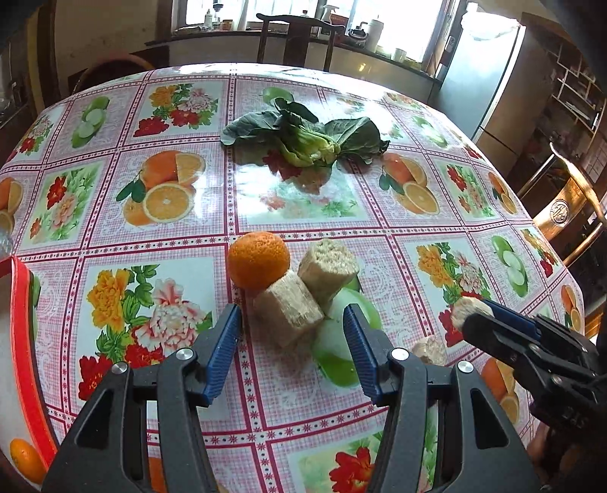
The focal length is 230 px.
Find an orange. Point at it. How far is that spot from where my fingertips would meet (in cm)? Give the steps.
Where the fingertips would meet: at (291, 309), depth ≈ 13.1 cm
Orange: at (258, 257), depth ≈ 11.8 cm
Forward = object depth − fingertip depth = 11.8 − 13.1 = -1.3 cm
Right of the fingertips ≈ -1.7 cm
Down from the fingertips ≈ -3.0 cm
Straight-line distance = √(forward² + right² + down²) = √((-1.3)² + (-1.7)² + (-3.0)²) = 3.7 cm
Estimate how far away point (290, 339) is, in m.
0.110
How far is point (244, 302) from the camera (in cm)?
13.3
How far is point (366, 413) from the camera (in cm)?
10.4
